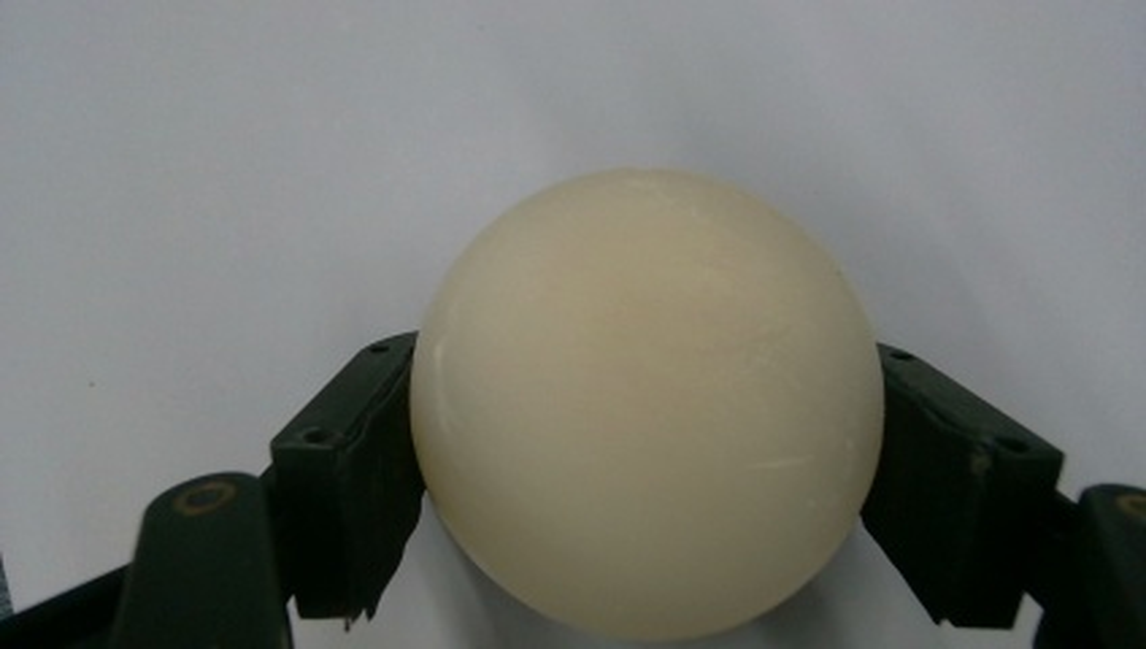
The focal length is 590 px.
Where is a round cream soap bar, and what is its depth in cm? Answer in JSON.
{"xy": [647, 398], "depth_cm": 6.7}
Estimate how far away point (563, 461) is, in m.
0.067
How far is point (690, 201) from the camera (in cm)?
7.6
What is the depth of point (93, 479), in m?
0.110
